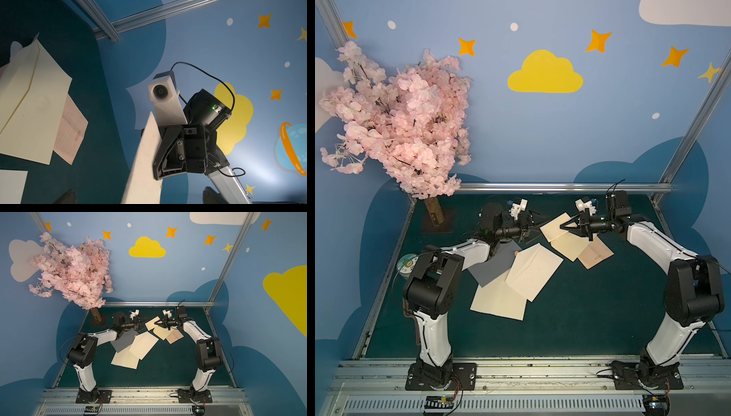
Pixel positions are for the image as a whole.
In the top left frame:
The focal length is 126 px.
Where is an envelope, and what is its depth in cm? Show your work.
Location: (25, 105)
Opposite edges: (11, 155), (40, 44)
Span in pixels = √((40 - 11)² + (155 - 44)²) = 115 px
Real span ≈ 21.5 cm
Distance = focal length · real span / span in pixels = 126 · 21.5 / 115 = 23.6 cm
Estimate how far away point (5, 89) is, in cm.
19.4
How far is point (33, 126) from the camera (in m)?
0.226
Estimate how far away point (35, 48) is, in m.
0.257
